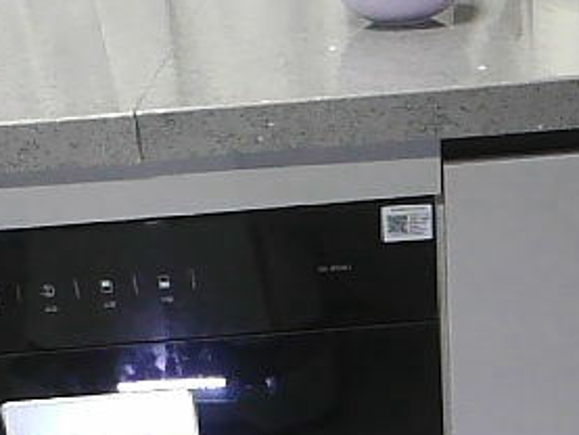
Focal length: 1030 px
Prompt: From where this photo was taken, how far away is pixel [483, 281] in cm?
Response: About 84.6 cm.

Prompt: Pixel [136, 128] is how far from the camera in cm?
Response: The depth is 79.0 cm.

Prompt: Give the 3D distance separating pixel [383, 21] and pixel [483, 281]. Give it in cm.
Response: Best guess: 29.1 cm.

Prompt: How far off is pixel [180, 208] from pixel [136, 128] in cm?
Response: It comes to 7.6 cm.

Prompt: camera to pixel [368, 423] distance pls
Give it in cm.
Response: Around 90.2 cm.

